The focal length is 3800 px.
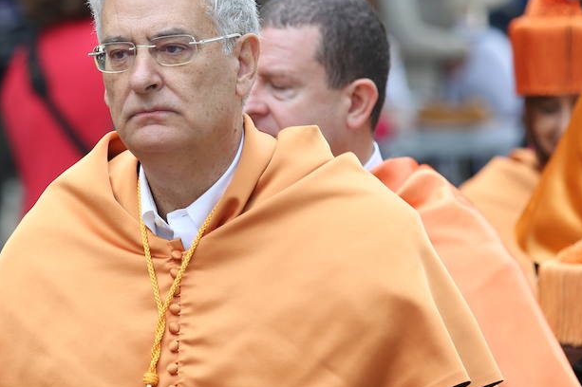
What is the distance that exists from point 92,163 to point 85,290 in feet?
1.21

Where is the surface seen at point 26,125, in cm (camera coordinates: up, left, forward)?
(23, 90, 1285)

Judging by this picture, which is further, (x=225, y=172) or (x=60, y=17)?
(x=60, y=17)

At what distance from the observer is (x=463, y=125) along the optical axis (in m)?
19.5

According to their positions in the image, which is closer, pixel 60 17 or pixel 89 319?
pixel 89 319

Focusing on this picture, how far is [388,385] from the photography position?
6.28 m

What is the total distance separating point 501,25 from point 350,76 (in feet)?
48.1

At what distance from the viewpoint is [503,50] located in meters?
21.1

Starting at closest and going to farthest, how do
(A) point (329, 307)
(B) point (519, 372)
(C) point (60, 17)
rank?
(A) point (329, 307), (B) point (519, 372), (C) point (60, 17)

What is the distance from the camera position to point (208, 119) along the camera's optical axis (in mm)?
6456

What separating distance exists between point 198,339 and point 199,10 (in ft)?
1.84

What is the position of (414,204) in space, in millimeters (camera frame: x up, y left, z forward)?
(-23, -260, 7996)

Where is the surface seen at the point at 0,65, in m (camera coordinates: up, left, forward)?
(0.71, 1.61, 21.04)

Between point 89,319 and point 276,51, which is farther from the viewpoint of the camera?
point 276,51

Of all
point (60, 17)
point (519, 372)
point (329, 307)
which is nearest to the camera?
point (329, 307)

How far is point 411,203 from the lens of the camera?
26.3ft

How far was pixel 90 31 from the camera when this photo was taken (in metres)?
12.6

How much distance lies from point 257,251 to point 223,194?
0.47ft

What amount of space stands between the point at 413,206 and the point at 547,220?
1.42m

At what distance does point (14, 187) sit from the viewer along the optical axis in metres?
24.8

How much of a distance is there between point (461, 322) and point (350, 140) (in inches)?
66.2

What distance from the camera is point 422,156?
19708 mm

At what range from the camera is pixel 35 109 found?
41.7 feet
